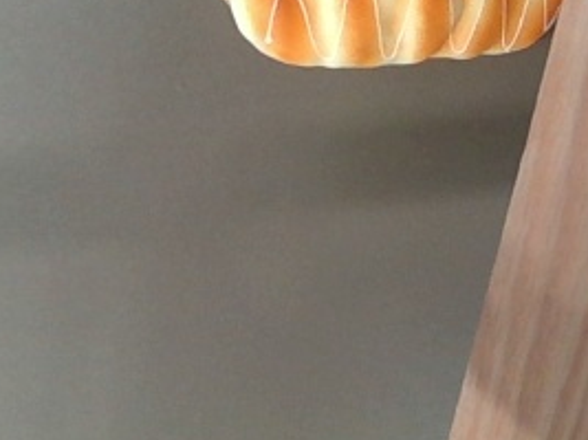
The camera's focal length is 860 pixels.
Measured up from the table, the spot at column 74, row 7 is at 0 cm.
